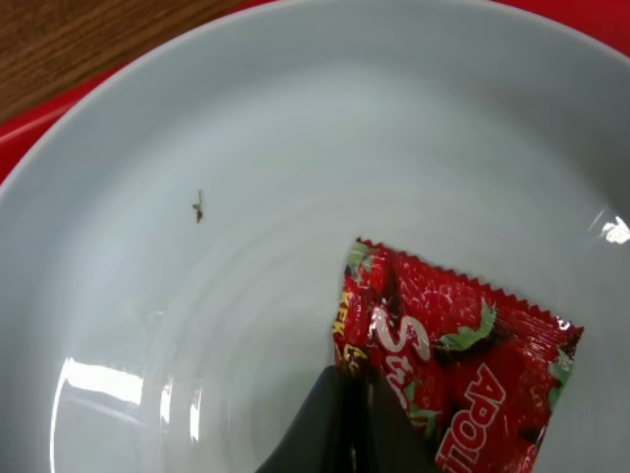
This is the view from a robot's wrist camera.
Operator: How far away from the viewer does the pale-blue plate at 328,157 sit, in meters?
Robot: 0.100 meters
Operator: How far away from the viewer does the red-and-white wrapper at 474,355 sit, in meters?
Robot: 0.091 meters
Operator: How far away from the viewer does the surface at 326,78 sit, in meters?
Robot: 0.097 meters
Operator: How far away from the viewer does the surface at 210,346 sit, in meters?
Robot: 0.099 meters
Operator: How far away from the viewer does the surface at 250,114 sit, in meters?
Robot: 0.099 meters
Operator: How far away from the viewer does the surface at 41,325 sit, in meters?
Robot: 0.097 meters
